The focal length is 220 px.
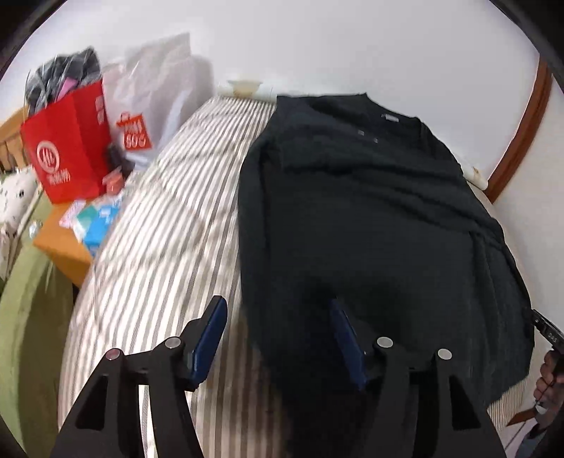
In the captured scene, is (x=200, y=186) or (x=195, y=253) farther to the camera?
(x=200, y=186)

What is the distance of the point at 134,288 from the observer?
0.13 metres

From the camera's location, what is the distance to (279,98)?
0.37 m

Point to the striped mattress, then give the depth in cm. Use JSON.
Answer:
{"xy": [166, 246], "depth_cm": 15.9}

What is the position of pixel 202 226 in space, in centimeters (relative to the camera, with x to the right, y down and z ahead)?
(-6.6, -1.5, 17.8)

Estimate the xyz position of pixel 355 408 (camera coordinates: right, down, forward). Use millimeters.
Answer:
(52, 112, 108)

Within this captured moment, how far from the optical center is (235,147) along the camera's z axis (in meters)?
0.27

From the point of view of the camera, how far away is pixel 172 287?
141mm

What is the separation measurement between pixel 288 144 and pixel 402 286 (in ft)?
0.66

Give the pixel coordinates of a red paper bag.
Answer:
(67, 154)

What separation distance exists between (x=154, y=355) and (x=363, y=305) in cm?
15.0

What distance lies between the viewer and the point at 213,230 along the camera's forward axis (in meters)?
0.18

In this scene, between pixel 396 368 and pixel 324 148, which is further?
pixel 324 148

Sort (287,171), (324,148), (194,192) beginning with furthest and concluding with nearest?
1. (324,148)
2. (287,171)
3. (194,192)

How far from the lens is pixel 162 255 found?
0.15 m

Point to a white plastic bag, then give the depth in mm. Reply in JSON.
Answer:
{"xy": [154, 91], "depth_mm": 292}

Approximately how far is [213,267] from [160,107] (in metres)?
0.39

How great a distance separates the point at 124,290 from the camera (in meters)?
0.13

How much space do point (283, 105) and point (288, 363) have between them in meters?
0.42

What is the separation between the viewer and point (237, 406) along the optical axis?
0.337ft
